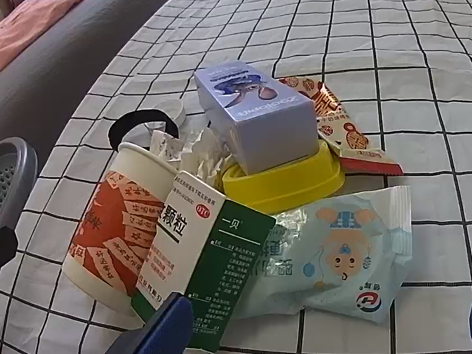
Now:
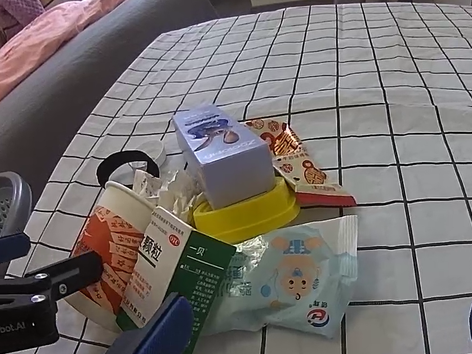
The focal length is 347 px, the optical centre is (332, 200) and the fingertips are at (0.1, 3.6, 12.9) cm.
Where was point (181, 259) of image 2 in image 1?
[211, 233]
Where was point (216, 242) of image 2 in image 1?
[252, 212]
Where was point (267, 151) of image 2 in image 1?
[312, 109]
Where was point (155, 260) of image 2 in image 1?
[178, 234]
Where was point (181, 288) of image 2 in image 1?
[211, 268]
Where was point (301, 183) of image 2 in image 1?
[344, 148]
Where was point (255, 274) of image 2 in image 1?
[297, 251]
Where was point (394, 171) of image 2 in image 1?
[440, 139]
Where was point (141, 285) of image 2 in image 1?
[161, 263]
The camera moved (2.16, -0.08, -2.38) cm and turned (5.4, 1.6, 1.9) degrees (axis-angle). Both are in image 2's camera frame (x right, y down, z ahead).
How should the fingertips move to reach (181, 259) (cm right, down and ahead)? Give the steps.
In image 1: (211, 233)
Lens distortion: too large to triangulate
Estimated depth ≈ 16.0 cm
Right of the camera ≈ -7.6 cm
Down from the camera ≈ 3.0 cm
From the fingertips = (right, down, depth) - fingertips = (-7.6, 3.0, 16.0) - (0.1, 3.6, 12.9) = (-7.7, -0.6, 3.1) cm
Is that point where the fingertips would close? no
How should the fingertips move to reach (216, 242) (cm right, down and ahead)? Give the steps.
In image 1: (252, 212)
Lens distortion: too large to triangulate
Estimated depth ≈ 17.1 cm
Right of the camera ≈ -6.0 cm
Down from the camera ≈ 2.2 cm
From the fingertips = (right, down, depth) - fingertips = (-6.0, 2.2, 17.1) - (0.1, 3.6, 12.9) = (-6.1, -1.4, 4.2) cm
Is that point where the fingertips would close? no
